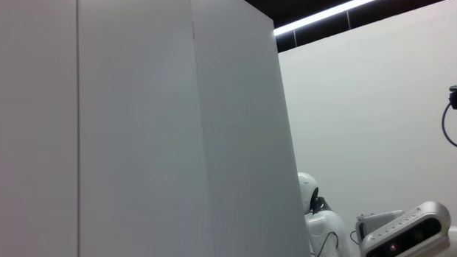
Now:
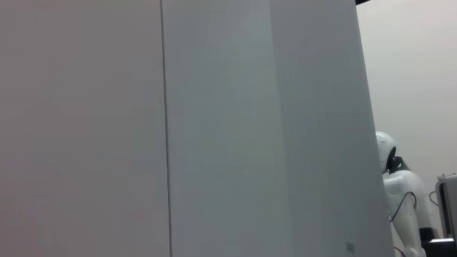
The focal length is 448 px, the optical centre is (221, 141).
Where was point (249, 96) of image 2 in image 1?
[172, 138]
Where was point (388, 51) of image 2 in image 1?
[309, 96]
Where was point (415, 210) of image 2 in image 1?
[337, 249]
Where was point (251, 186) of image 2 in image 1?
[173, 233]
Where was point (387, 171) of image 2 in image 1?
[310, 211]
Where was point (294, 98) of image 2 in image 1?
[219, 141]
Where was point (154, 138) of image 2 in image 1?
[64, 185]
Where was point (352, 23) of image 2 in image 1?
[275, 69]
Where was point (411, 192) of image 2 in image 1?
[333, 232]
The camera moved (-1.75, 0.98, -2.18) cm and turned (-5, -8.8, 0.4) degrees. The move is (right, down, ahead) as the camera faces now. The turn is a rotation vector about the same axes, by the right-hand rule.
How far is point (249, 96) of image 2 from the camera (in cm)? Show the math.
Match in image 1: (172, 138)
Lens distortion: small
Without the rotation = (172, 138) rotated by (5, 8.8, -0.4) degrees = (241, 99)
Parallax in x = 241 − 249 = -8 px, too small to triangulate
Estimated depth ≈ 93.1 cm
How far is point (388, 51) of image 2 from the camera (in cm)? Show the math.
Match in image 1: (309, 96)
Lens distortion: small
Without the rotation = (309, 96) rotated by (5, 8.8, -0.4) degrees = (385, 52)
Parallax in x = 385 − 388 = -3 px, too small to triangulate
Estimated depth ≈ 356.9 cm
